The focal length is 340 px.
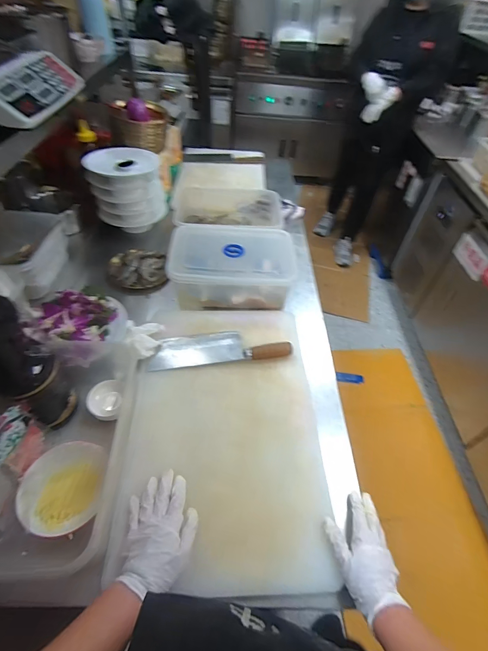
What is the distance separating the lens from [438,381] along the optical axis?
157.3 centimetres

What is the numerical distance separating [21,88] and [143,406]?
1.974ft

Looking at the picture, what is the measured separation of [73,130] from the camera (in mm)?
1081

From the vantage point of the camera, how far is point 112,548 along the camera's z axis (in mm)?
485

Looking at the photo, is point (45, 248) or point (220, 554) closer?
point (220, 554)

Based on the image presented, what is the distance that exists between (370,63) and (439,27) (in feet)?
1.04

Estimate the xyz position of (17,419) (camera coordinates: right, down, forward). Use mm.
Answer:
(-293, 121, 437)

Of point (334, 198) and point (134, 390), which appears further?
point (334, 198)

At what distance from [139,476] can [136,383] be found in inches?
6.88

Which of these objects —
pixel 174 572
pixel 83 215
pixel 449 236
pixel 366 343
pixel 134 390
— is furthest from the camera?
pixel 366 343

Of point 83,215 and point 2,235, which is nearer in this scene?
point 2,235

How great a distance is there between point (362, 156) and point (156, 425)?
205.9 cm

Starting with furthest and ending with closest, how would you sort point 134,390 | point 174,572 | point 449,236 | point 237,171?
1. point 449,236
2. point 237,171
3. point 134,390
4. point 174,572

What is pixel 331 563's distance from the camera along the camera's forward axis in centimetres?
49.7

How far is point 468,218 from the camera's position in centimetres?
142.5

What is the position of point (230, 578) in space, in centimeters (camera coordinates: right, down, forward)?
(-1.9, 36.5, 49.0)

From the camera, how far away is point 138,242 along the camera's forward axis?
39.68 inches

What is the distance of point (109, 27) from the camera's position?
981 mm

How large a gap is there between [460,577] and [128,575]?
1343mm

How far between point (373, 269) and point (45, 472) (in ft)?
6.91

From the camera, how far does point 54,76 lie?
2.184 ft

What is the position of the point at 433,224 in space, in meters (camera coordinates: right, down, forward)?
(0.943, -0.503, 1.687)

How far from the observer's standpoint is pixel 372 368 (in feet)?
5.44
